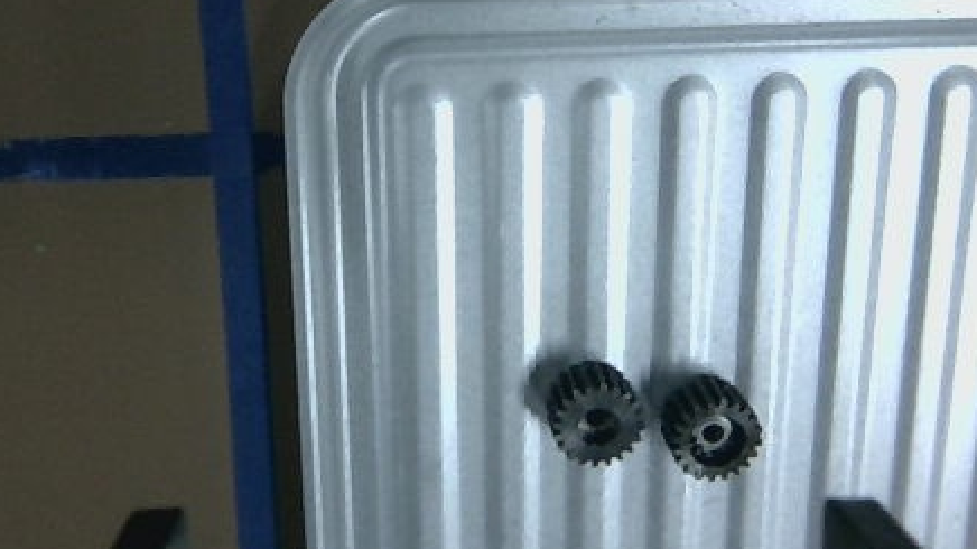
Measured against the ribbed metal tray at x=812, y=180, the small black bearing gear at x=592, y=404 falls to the left in the image.
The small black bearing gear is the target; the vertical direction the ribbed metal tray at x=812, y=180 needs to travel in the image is down.
